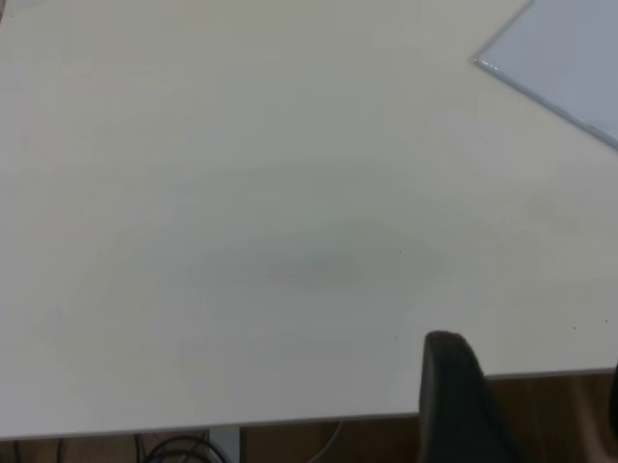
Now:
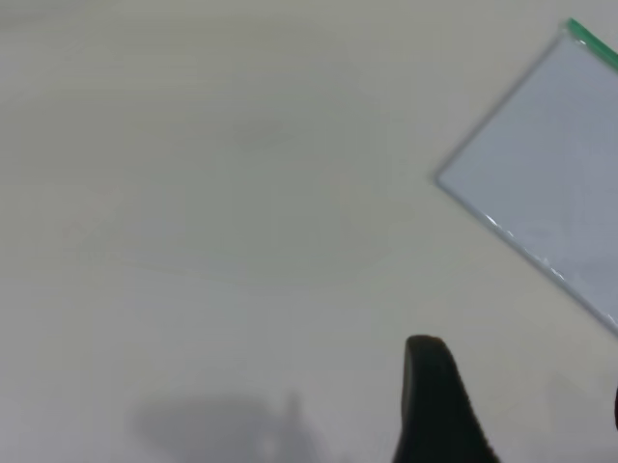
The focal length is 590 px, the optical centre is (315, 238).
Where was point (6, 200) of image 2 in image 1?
[97, 97]
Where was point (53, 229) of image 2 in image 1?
[136, 116]
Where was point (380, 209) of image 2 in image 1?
[421, 88]
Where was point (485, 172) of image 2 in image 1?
[517, 52]
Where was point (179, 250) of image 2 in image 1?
[241, 128]
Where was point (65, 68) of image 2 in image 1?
[145, 0]
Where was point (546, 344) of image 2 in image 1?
[589, 189]
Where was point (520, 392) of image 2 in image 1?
[567, 229]
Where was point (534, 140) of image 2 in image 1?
[561, 25]
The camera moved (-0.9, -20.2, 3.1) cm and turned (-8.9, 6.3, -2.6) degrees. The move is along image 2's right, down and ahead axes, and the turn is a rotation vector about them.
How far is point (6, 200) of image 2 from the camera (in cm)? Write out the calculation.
Same point in image 1: (97, 97)
Lens distortion: small
With the camera's turn undone = (97, 97) rotated by (8.9, -6.3, 2.6) degrees = (15, -27)
Shift in y = -27 - 200 = -227 px
Pixels from centre = -27 - 238 = -265 px
Depth = (focal length * move down - pixels from centre * move ahead) / shift = (590 * (-20.2) - (-265) * 3.1) / (-227) = (-11918 - (-821.5)) / (-227) = -11096.5 / (-227) = 48.9 cm
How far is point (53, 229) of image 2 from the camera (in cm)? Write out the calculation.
Same point in image 1: (136, 116)
Lens distortion: small
With the camera's turn undone = (136, 116) rotated by (8.9, -6.3, 2.6) degrees = (60, -2)
Shift in y = -2 - 229 = -231 px
Pixels from centre = -2 - 238 = -240 px
Depth = (focal length * move down - pixels from centre * move ahead) / shift = (590 * (-20.2) - (-240) * 3.1) / (-231) = (-11918 - (-744)) / (-231) = -11174 / (-231) = 48.4 cm
